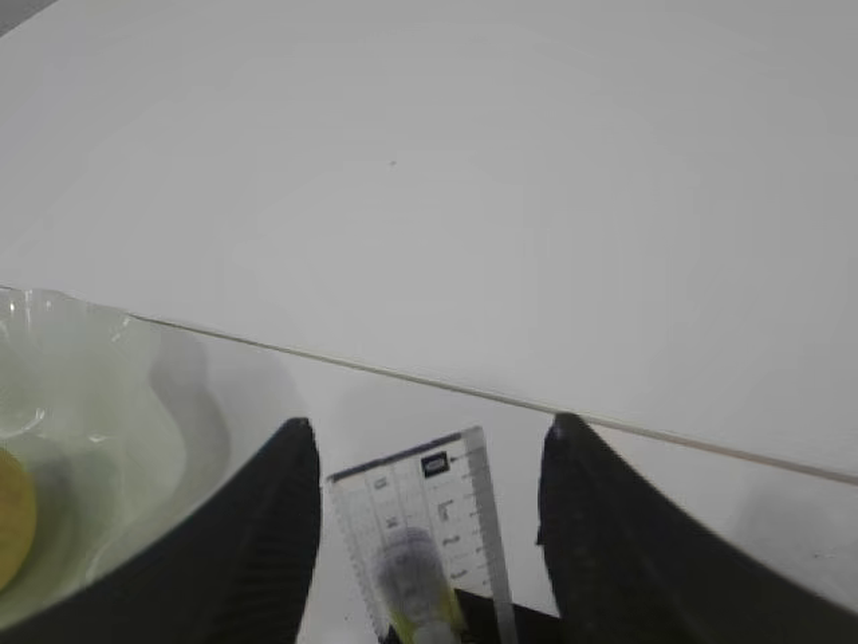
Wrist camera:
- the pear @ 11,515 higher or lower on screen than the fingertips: Lower
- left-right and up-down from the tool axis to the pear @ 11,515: Left 16.6 cm; down 11.9 cm
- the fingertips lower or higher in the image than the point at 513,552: Higher
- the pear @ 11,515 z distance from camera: 26.9 cm
